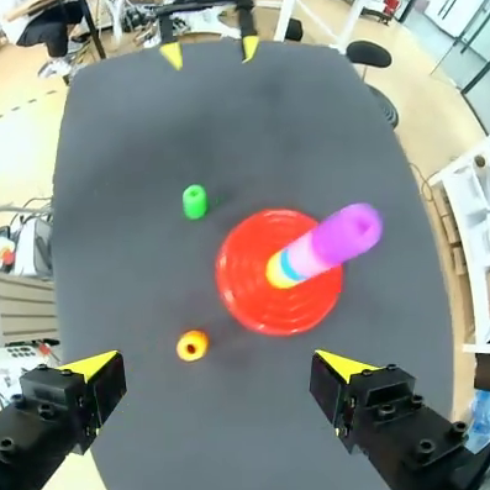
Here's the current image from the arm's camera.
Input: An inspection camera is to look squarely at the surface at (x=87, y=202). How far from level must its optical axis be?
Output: 90 degrees
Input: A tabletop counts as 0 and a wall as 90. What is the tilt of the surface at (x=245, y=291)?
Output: 4 degrees
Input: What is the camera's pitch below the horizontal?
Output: 74 degrees
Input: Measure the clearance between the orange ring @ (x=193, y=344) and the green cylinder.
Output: 14.8 cm
